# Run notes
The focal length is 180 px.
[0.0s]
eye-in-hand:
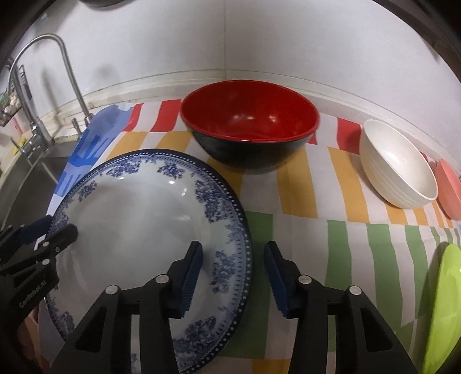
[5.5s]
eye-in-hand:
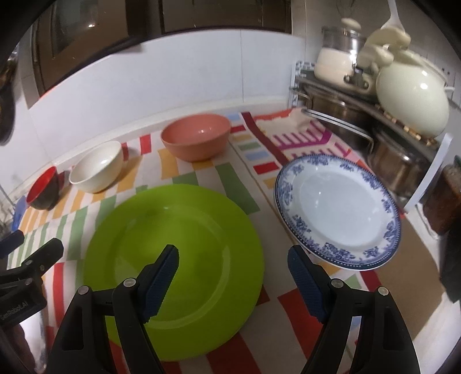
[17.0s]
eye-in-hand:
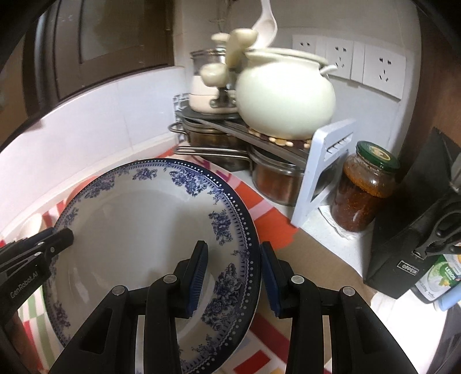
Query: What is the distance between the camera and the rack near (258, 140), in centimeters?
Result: Approx. 23.0cm
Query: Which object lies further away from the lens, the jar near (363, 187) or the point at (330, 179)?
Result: The point at (330, 179)
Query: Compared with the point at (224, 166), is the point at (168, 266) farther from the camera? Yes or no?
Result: No
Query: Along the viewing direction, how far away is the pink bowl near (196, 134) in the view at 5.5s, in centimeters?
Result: Approx. 31.7cm
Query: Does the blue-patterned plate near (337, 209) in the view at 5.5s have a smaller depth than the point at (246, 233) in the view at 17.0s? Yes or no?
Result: No
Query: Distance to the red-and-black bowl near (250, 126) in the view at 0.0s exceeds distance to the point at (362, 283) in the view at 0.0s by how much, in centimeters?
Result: Approx. 7.2cm
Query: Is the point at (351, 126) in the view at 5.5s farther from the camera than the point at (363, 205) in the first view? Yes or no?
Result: Yes
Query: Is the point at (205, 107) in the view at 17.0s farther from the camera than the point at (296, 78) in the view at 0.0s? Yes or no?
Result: Yes
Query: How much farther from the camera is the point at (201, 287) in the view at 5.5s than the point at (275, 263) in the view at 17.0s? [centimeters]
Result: 6.5cm
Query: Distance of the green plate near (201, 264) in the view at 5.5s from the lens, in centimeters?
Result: Approx. 16.9cm
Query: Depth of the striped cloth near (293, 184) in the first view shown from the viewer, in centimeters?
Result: Approx. 15.3cm
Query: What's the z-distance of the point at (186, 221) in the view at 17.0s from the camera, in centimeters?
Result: Approx. 12.7cm
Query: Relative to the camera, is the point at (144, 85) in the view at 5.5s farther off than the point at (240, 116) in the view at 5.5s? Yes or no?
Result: No
